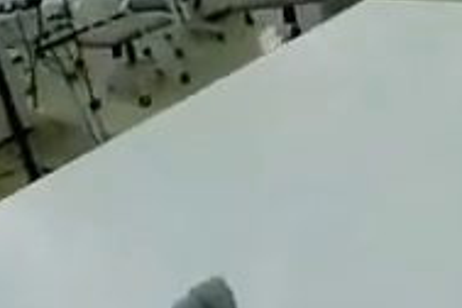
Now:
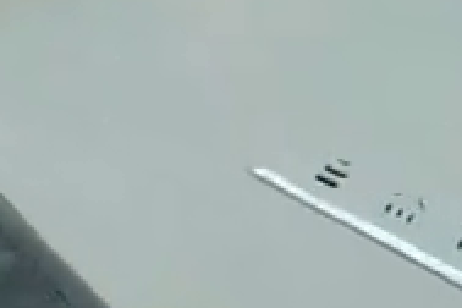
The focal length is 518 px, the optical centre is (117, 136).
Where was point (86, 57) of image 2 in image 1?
[311, 231]
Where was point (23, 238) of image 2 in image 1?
out of view
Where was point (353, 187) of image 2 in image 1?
out of view
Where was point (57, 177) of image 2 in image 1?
out of view
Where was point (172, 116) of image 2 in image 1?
[447, 303]
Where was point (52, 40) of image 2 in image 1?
[256, 209]
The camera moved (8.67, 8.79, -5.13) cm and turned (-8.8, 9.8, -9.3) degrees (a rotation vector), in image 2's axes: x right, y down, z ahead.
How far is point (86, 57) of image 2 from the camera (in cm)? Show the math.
Same point in image 1: (311, 231)
Lens distortion: too large to triangulate
Depth ≈ 39.6 cm
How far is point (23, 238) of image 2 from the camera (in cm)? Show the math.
Same point in image 1: out of view, so can't triangulate
Depth ≈ 22.7 cm
